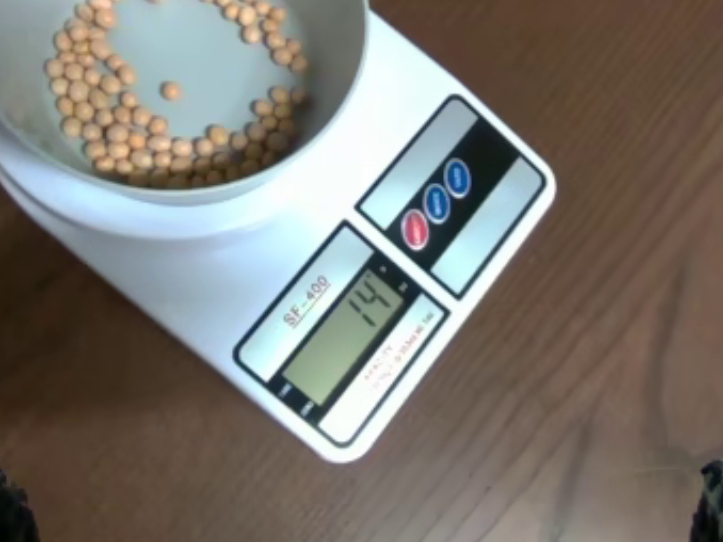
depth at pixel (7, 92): 212 mm.
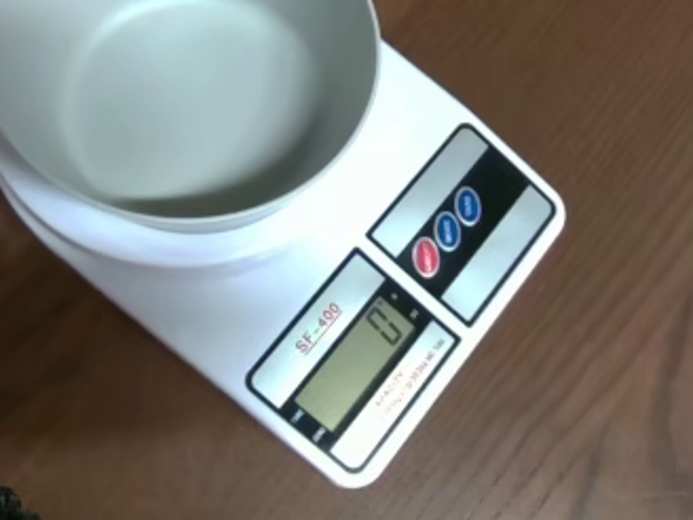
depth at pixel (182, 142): 249 mm.
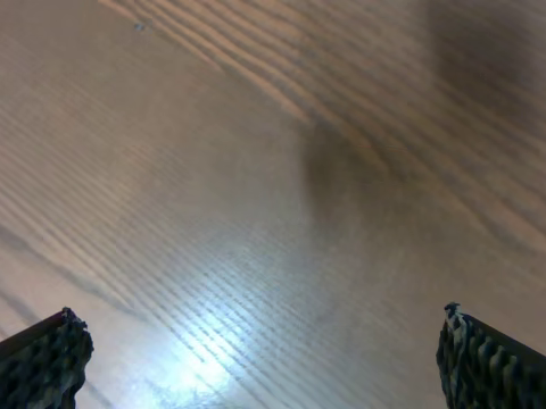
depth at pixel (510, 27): 244 mm.
